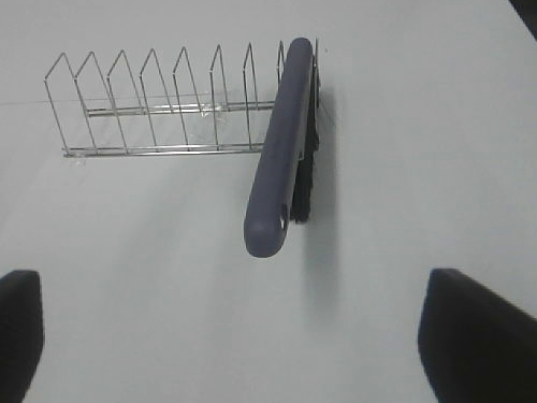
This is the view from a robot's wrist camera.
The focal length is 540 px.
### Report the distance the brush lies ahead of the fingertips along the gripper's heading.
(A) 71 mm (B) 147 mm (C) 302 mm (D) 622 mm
(C)

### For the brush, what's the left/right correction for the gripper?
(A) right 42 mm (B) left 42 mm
(A)

